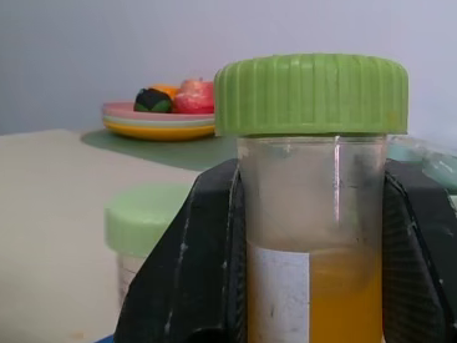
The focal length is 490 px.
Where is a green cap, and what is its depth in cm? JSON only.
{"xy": [319, 92], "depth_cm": 7.5}
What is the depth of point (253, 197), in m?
0.083
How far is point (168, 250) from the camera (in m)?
0.069
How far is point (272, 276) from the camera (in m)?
0.080
